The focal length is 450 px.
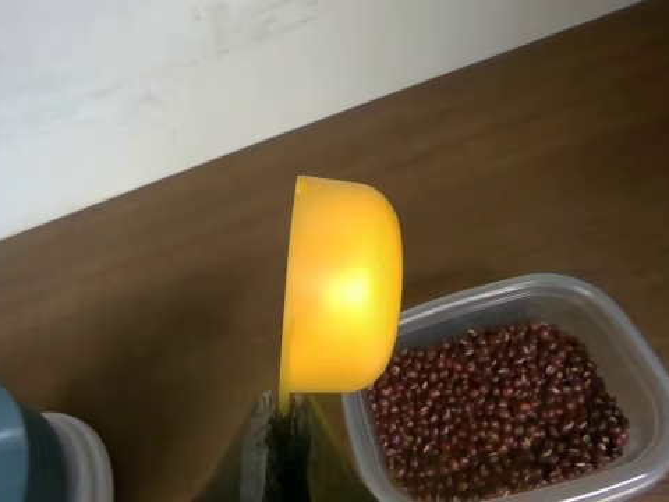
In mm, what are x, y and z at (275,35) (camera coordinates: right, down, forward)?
(-56, -203, 420)

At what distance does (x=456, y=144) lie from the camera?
1.464 feet

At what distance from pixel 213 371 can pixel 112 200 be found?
0.277 meters

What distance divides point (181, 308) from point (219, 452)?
138 mm

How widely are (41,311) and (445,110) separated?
1.551 feet

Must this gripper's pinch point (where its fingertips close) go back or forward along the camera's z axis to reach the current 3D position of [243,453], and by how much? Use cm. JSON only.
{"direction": "back", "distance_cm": 2.9}

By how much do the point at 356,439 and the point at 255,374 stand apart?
0.134 meters

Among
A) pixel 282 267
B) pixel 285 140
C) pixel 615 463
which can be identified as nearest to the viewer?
pixel 615 463

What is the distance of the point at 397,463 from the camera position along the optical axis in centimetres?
26.3

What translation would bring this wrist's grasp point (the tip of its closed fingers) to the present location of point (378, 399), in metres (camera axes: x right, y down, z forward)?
(0.036, 0.057, 0.189)

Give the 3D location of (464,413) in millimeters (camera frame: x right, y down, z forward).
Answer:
(75, 95, 272)

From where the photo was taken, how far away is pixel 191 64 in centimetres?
42.3

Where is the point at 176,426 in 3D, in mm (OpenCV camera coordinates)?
(-128, 141, 354)

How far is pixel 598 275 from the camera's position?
1.141 ft

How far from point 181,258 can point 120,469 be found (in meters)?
0.196

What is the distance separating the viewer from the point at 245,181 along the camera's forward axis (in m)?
0.486

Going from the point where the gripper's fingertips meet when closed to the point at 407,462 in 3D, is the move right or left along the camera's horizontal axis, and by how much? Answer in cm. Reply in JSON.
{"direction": "right", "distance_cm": 5.1}

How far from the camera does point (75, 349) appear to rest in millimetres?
416

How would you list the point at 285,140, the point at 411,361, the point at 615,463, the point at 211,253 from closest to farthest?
the point at 615,463 → the point at 411,361 → the point at 211,253 → the point at 285,140

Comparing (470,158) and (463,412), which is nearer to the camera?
(463,412)

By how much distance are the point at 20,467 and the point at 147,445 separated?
0.092 m

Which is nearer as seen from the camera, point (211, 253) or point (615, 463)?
point (615, 463)

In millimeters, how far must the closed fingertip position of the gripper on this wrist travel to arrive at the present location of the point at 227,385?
290

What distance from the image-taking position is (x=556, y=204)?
38.8 cm

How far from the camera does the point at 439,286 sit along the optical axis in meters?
0.370

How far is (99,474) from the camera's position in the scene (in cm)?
32.4

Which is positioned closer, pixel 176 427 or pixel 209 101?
pixel 176 427
